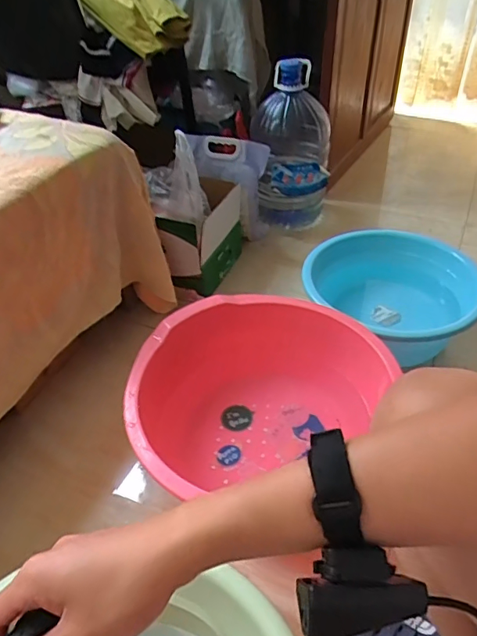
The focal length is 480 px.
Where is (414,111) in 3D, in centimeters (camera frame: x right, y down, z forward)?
(89.3, -105.0, 242.7)

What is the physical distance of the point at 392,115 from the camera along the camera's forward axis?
2364 mm

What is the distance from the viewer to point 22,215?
0.86 meters

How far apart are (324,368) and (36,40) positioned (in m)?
1.16

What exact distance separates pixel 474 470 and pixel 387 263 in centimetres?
106.1

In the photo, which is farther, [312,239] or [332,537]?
[312,239]

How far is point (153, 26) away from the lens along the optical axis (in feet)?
4.13

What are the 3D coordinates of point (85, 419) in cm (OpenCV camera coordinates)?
(-33.3, 22.1, 106.6)

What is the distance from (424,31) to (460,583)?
7.696ft

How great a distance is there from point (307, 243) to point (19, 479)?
1.08 metres

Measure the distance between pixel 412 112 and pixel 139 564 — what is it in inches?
104.75

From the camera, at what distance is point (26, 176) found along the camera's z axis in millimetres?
863

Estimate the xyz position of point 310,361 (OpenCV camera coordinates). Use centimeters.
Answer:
(15.2, 9.2, 101.7)

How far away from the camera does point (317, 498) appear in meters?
0.29

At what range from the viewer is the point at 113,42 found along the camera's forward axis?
1242 mm

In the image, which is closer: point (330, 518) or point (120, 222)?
point (330, 518)

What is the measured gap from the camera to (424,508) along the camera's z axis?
282 millimetres

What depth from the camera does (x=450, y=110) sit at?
7.880 feet

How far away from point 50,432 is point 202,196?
0.66 meters

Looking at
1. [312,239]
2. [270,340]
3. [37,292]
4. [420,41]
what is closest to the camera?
[37,292]

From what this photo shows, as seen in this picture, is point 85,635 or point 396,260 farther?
point 396,260

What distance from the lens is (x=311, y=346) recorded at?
1015mm

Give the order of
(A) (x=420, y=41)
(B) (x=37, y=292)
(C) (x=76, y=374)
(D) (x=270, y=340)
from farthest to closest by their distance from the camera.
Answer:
1. (A) (x=420, y=41)
2. (C) (x=76, y=374)
3. (D) (x=270, y=340)
4. (B) (x=37, y=292)
